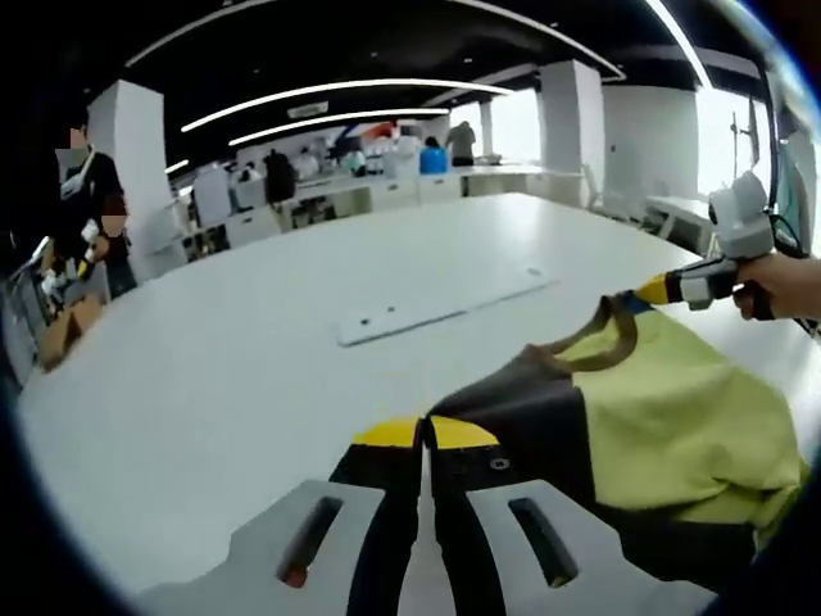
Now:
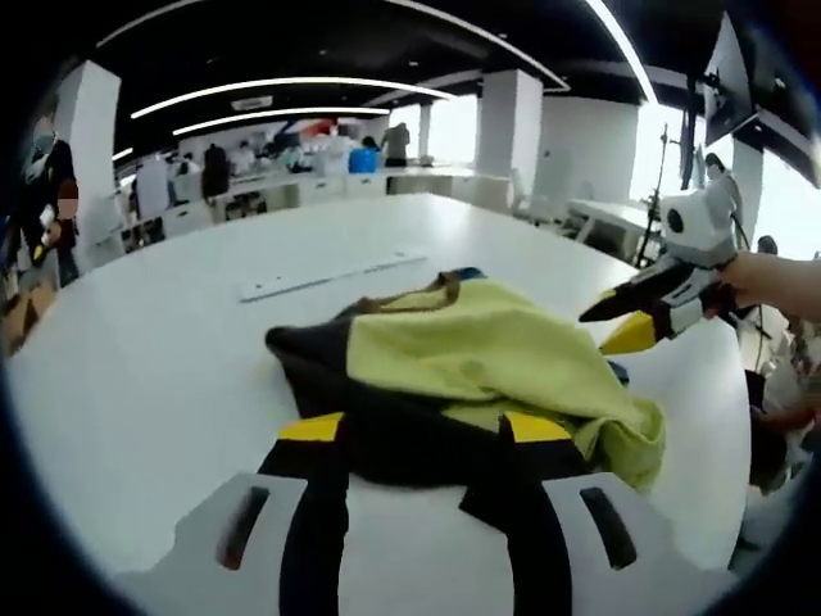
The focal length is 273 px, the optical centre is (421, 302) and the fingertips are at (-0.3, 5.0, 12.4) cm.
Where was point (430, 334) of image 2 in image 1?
[663, 411]
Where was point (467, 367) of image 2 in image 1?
[709, 457]
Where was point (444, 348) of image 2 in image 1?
[680, 430]
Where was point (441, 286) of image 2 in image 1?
[607, 320]
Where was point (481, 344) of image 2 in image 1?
[709, 418]
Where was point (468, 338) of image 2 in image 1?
[698, 412]
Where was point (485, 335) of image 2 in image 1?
[711, 409]
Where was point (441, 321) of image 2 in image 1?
[673, 392]
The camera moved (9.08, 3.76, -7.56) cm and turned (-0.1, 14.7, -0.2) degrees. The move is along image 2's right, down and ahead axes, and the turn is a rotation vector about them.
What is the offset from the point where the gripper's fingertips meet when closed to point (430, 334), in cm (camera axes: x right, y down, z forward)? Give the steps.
In image 1: (663, 411)
Lens distortion: too large to triangulate
Depth ~ 19.5 cm
Right of the camera = (x - centre x) * depth / focal length = (430 - 421) * 19.5 / 273 = 0.6 cm
Down from the camera = (y - centre y) * depth / focal length = (334 - 302) * 19.5 / 273 = 2.3 cm
Offset = (right, down, depth) - fingertips = (0.6, 2.3, 19.5) - (-0.3, 5.0, 12.4) = (0.9, -2.7, 7.1) cm
Would the fingertips close on that exact spot? no
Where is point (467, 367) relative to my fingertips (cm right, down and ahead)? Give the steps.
In image 1: (709, 457)
Lens distortion: too large to triangulate
Depth ~ 17.3 cm
Right of the camera = (x - centre x) * depth / focal length = (467 - 421) * 17.3 / 273 = 2.9 cm
Down from the camera = (y - centre y) * depth / focal length = (367 - 302) * 17.3 / 273 = 4.1 cm
Offset = (right, down, depth) - fingertips = (2.9, 4.1, 17.3) - (-0.3, 5.0, 12.4) = (3.2, -0.9, 4.9) cm
Would the fingertips close on that exact spot? no
